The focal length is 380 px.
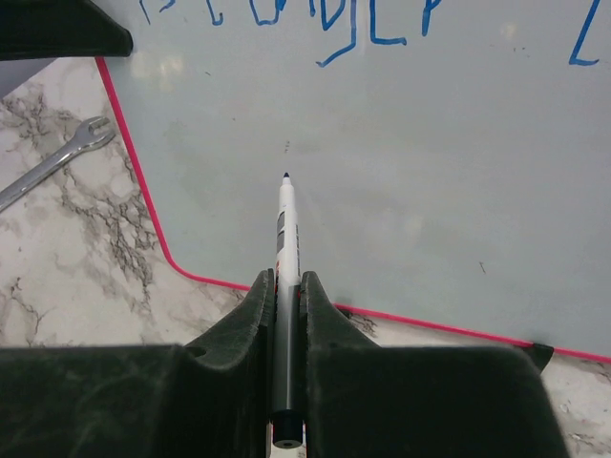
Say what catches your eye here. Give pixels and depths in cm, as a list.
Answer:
- white marker (284,224): 16.7 cm
- metal wrench (52,162): 40.9 cm

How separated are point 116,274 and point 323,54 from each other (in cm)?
28.0

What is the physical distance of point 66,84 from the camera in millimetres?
477

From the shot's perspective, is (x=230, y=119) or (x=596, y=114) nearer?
(x=596, y=114)

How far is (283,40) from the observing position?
0.179 meters

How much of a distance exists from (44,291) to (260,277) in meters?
0.307

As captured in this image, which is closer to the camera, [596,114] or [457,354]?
[457,354]

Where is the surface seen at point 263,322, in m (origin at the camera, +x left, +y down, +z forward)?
(0.012, 0.024, 0.098)

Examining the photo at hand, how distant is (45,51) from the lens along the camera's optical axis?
183mm

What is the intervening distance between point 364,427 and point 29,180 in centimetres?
48.7

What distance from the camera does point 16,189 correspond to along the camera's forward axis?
39.8 cm

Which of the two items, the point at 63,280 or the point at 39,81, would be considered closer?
the point at 63,280

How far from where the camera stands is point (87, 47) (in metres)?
0.189

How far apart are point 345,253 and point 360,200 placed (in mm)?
46

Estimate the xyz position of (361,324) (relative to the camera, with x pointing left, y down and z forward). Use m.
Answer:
(-0.043, 0.076, 0.307)

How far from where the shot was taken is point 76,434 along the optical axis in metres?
0.031

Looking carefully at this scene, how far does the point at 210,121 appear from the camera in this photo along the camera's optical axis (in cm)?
21.5

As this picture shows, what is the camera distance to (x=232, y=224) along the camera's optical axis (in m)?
0.264
